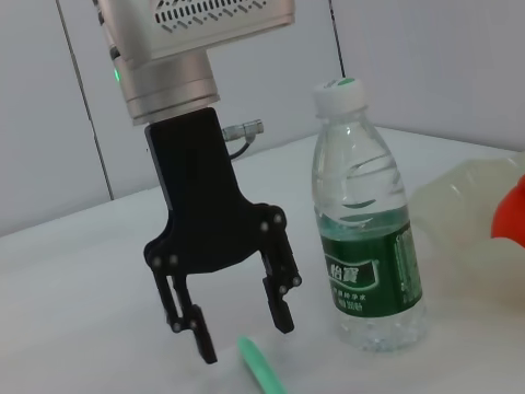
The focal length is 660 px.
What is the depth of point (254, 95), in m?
1.035
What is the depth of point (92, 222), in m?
0.872
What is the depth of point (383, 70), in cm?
99.0
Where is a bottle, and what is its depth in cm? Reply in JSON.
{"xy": [362, 231], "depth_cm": 41.6}
